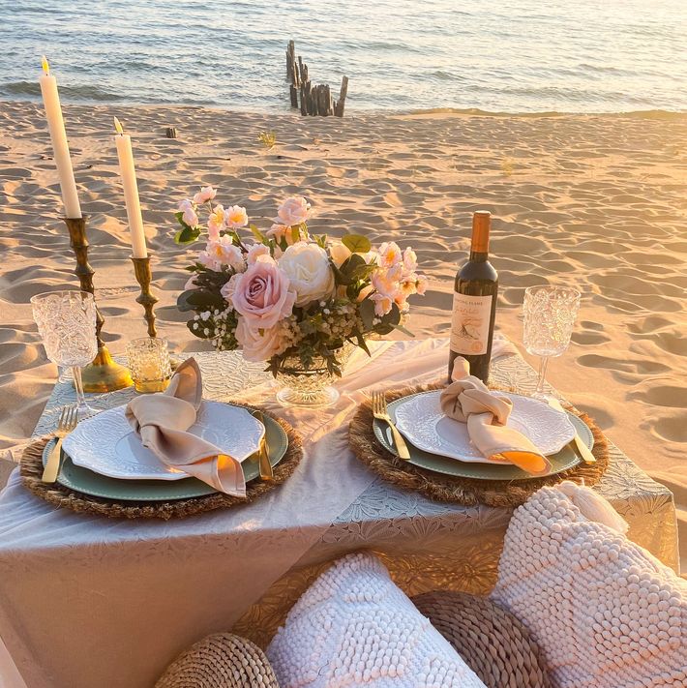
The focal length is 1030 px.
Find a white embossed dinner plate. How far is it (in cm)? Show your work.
Pixel: (138, 462)
Edge pixels: (67, 452), (264, 429)
Size in the image = √((264 − 67)² + (452 − 429)²) = 198 px
Physical size ≈ 29.7 cm
Distance from the camera = focal length × physical size / size in the image = 1030 × 29.7 / 198 = 154.5 cm
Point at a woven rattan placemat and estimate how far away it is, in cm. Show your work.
Pixel: (152, 507)
Edge pixels: (34, 493), (293, 470)
Size in the image = √((293 − 34)² + (493 − 470)²) = 260 px
Physical size ≈ 36.3 cm
Distance from the camera = focal length × physical size / size in the image = 1030 × 36.3 / 260 = 143.8 cm
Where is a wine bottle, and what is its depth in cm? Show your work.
Pixel: (475, 303)
Edge pixels: (471, 373), (481, 210)
Size in the image = √((481 − 471)² + (373 − 210)²) = 163 px
Physical size ≈ 26.4 cm
Distance from the camera = focal length × physical size / size in the image = 1030 × 26.4 / 163 = 166.8 cm
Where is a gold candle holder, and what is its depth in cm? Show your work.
Pixel: (103, 360)
Edge pixels: (74, 219), (108, 391)
Size in the image = √((108 − 74)² + (391 − 219)²) = 175 px
Physical size ≈ 31.3 cm
Distance from the camera = focal length × physical size / size in the image = 1030 × 31.3 / 175 = 184.2 cm
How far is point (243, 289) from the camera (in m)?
1.565
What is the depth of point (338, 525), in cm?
145.4
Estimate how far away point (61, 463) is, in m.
1.510
